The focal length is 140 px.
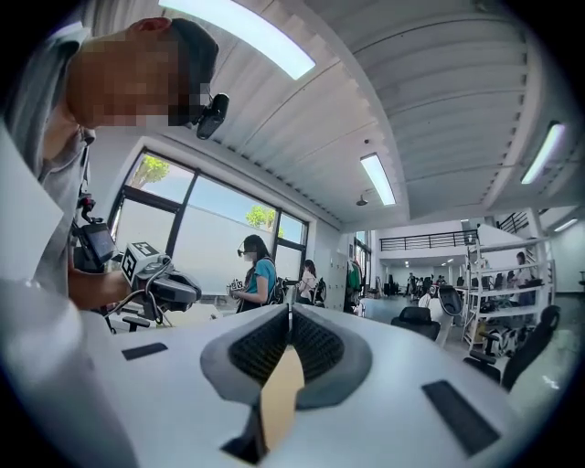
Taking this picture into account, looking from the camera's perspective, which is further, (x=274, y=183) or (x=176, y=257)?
(x=274, y=183)

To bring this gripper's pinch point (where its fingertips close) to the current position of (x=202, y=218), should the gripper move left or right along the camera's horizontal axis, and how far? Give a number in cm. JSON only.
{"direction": "left", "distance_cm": 136.9}

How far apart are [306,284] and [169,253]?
6.967 ft

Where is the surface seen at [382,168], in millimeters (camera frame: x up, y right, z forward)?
(779, 1061, 1363)

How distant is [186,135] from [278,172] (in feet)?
5.082

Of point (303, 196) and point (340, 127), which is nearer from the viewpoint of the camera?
point (340, 127)

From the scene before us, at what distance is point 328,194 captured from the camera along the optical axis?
2.728 meters

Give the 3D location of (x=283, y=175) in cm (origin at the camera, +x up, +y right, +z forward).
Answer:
(106.6, -14.3, 237.9)

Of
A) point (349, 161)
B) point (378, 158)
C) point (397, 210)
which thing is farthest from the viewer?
point (397, 210)

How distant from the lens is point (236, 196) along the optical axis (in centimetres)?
232.7

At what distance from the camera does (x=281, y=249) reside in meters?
2.862

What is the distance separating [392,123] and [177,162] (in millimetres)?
2937

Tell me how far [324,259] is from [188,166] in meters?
3.020

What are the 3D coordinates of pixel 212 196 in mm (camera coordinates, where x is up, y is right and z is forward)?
(622, -1288, 2040)

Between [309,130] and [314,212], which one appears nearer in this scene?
[309,130]

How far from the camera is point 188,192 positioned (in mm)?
1762

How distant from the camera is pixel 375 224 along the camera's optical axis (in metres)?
3.305

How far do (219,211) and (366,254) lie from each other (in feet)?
15.366

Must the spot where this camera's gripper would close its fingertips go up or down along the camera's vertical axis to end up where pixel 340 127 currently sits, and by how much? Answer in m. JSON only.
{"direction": "up", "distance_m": 1.305}

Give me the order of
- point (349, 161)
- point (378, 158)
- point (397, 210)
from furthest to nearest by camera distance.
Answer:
point (397, 210), point (349, 161), point (378, 158)

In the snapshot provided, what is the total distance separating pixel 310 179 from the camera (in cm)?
238.2

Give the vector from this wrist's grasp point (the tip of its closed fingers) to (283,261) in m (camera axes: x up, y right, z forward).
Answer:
(-0.508, -0.159, 2.762)

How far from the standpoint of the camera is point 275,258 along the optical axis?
2731 millimetres

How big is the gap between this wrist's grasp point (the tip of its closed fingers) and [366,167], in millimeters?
1787

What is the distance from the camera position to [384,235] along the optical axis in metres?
4.832

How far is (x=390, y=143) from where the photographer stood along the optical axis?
117.6 centimetres

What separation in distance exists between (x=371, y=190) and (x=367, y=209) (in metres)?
0.814
